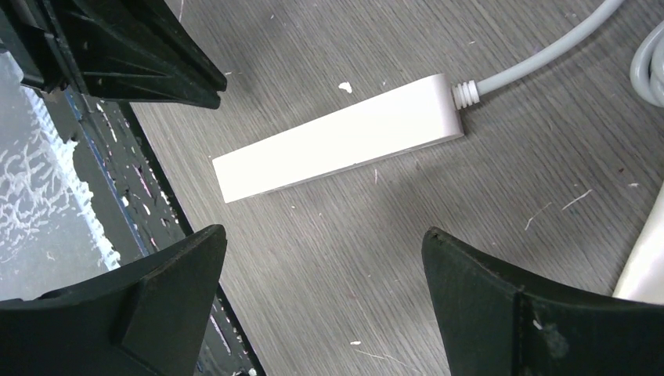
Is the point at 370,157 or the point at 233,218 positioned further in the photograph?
the point at 233,218

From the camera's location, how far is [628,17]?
0.17 m

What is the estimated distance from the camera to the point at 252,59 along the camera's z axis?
26.4cm

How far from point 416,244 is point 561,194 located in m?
0.09

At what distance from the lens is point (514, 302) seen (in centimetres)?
7.5

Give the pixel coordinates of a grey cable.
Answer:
(532, 59)

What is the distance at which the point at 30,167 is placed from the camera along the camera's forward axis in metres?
0.42

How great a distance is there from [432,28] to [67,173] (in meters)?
0.41

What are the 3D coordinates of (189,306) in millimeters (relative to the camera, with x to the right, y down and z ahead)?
(-46, 38, 112)

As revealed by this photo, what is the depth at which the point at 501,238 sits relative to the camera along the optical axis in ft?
0.66

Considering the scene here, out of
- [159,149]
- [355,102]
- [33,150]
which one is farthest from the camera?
[33,150]

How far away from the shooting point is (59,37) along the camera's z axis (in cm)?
17.2

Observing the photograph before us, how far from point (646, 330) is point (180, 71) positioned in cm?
22.6

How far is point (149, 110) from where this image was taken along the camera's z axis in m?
0.32

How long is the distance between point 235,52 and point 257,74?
29 millimetres

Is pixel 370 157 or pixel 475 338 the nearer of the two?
pixel 475 338

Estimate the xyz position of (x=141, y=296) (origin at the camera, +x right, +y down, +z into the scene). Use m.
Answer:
(-0.046, 0.026, 0.084)

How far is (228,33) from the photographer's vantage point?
0.892ft
